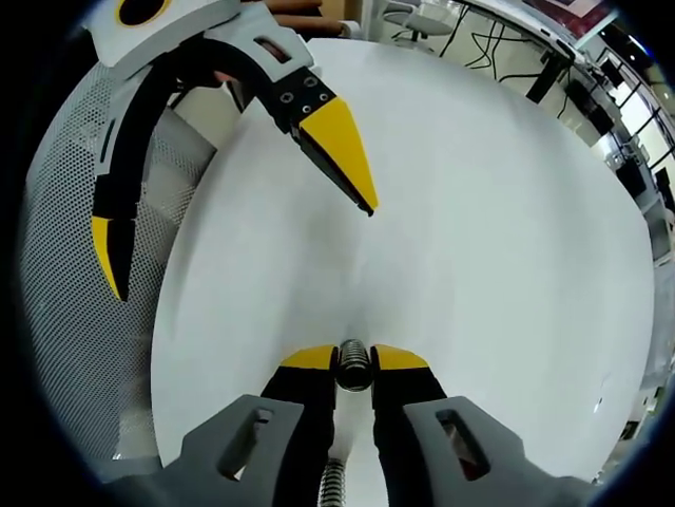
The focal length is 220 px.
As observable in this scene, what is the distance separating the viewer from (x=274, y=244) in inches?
5.90

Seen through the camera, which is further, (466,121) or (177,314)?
(466,121)

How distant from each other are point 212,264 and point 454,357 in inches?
7.34

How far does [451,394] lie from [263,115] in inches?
11.55

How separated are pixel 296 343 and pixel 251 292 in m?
0.046

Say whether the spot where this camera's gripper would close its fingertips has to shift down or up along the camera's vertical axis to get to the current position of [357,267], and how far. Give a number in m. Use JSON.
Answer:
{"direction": "up", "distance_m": 0.050}

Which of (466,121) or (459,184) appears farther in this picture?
(466,121)

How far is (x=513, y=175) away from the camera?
0.171 m

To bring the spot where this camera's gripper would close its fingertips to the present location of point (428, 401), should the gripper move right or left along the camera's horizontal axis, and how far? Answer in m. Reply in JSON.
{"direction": "right", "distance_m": 0.022}

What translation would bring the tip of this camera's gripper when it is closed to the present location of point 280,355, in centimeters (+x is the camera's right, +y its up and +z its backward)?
(-4.8, -0.7, -0.5)

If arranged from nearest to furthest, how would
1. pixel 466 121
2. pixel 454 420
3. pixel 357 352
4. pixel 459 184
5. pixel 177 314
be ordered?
pixel 454 420
pixel 357 352
pixel 177 314
pixel 459 184
pixel 466 121

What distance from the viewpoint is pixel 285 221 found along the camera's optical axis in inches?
6.09

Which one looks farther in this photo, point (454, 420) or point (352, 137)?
point (352, 137)

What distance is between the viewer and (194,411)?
113mm

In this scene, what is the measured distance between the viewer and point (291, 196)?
160mm

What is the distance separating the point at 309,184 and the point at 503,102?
0.304 meters

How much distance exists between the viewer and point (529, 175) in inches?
6.80

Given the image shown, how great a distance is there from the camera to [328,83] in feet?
0.654

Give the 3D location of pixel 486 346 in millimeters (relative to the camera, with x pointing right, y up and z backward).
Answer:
(103, -72, -130)

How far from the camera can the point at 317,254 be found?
0.148m

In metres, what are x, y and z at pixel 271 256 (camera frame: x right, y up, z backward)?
(-0.052, -0.004, -0.148)

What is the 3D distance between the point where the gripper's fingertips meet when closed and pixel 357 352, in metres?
0.017

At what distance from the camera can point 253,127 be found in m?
0.181

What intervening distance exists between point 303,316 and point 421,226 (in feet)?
0.336

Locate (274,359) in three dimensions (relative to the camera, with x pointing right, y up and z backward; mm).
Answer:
(-47, -72, -129)

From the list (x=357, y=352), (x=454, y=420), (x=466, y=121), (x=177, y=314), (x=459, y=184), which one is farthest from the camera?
(x=466, y=121)

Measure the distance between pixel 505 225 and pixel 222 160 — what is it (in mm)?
259
